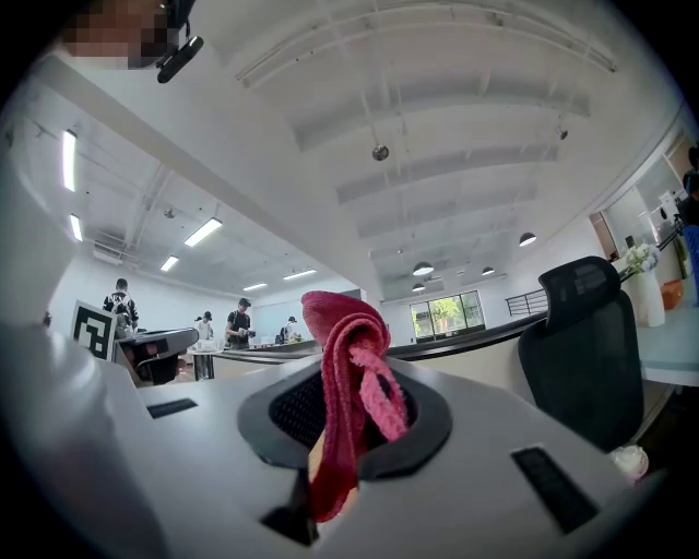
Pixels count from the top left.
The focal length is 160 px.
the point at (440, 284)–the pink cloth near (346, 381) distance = 6.63 m
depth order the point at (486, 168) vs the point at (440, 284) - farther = the point at (440, 284)
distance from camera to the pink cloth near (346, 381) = 0.08 m
